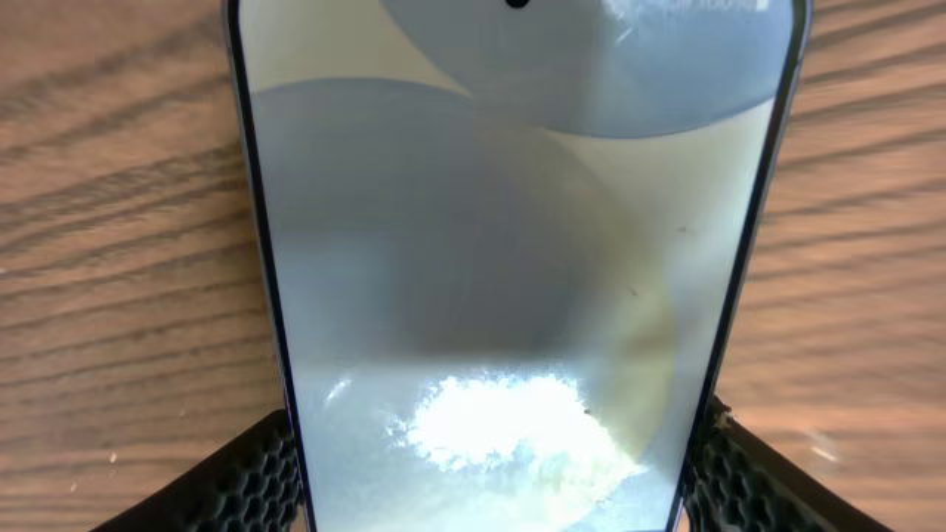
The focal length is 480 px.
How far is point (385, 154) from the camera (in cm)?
7.2
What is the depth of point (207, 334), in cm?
11.4
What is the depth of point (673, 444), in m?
0.085
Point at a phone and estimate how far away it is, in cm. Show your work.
Position in the image: (513, 148)
Opposite edges: (263, 266), (745, 266)
Size in the image = 745 − 263 = 482 px
Physical size ≈ 7.8 cm
Distance = focal length × physical size ÷ size in the image = 480 × 7.8 ÷ 482 = 7.8 cm
